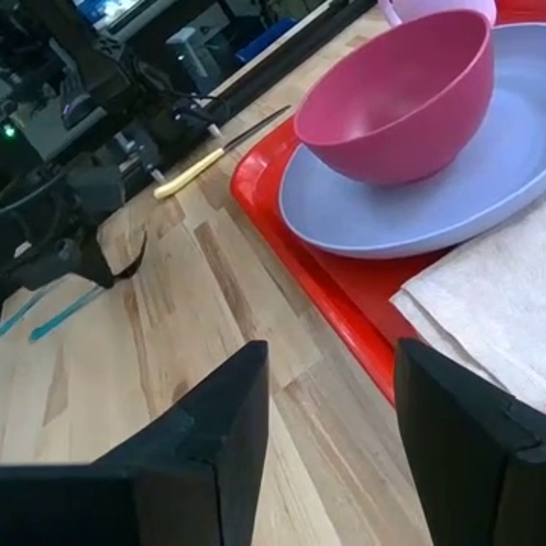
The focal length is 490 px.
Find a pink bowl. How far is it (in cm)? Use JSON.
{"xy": [416, 91], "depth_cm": 40.6}
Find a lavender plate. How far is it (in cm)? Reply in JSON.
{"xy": [361, 220], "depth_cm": 38.7}
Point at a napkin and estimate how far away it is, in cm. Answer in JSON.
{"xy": [543, 304], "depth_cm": 26.0}
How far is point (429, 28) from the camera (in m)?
0.38
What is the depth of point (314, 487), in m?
0.27
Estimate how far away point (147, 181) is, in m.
0.75
